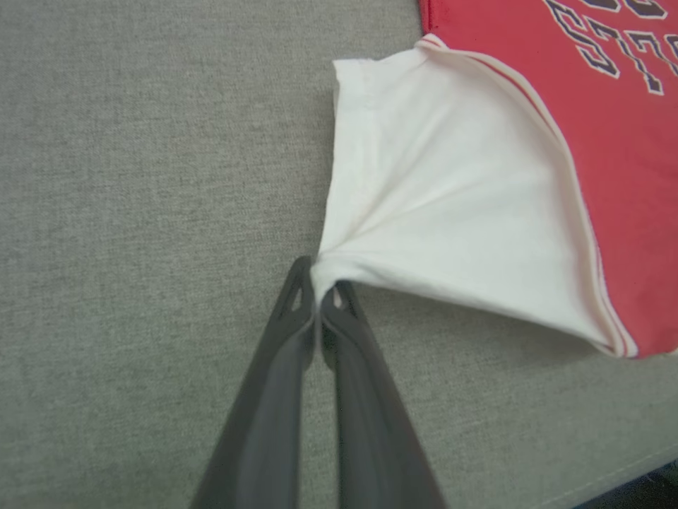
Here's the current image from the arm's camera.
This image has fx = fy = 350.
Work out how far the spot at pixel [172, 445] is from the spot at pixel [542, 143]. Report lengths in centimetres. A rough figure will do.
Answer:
Roughly 20 centimetres in a straight line.
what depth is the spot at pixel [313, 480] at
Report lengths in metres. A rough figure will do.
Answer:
0.12 metres from the camera.
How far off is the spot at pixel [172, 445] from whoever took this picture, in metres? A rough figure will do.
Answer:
Its depth is about 0.11 metres.
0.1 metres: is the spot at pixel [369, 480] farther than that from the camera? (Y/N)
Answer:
N.
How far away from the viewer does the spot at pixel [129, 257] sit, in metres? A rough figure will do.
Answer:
0.12 metres or so.
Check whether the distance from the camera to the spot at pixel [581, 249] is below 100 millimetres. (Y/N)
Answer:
N.
